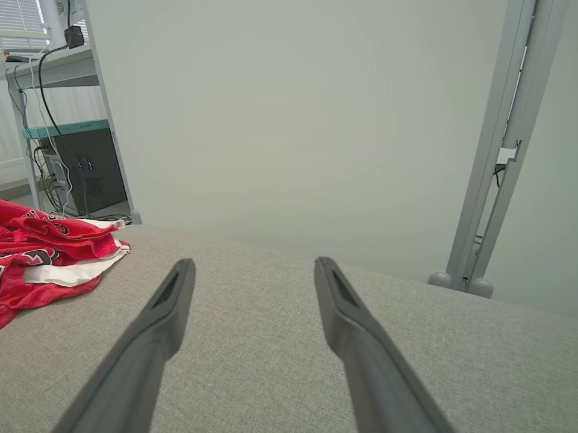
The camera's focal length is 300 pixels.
In this photo, of the spot at pixel x=29, y=104 and the spot at pixel x=379, y=19, the more distant one is the spot at pixel x=29, y=104.
For the spot at pixel x=59, y=197 versus the spot at pixel x=103, y=236, the deeper object is the spot at pixel x=59, y=197.
The estimated distance from the spot at pixel x=138, y=196 to the spot at pixel x=59, y=197 is 104.9 cm.
The spot at pixel x=103, y=236 and the spot at pixel x=235, y=122 are 43.3 cm apart.
Of the spot at pixel x=202, y=295 and the spot at pixel x=138, y=196, the more distant from the viewpoint is the spot at pixel x=138, y=196.
